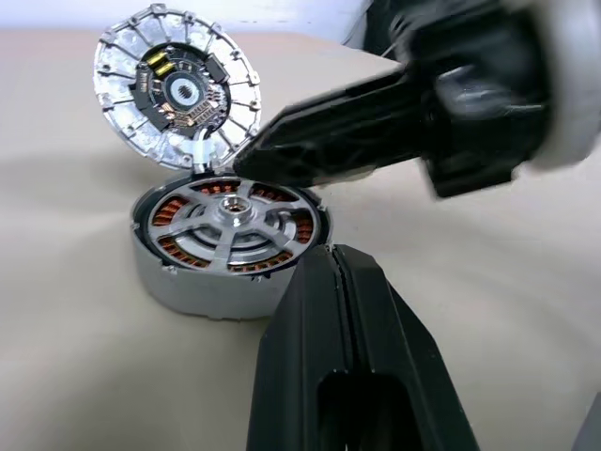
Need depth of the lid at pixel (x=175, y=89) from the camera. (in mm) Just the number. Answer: 202
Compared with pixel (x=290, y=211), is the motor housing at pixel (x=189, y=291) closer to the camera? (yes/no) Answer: Yes.
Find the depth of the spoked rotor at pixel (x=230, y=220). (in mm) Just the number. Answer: 169
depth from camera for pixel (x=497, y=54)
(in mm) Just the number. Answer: 104
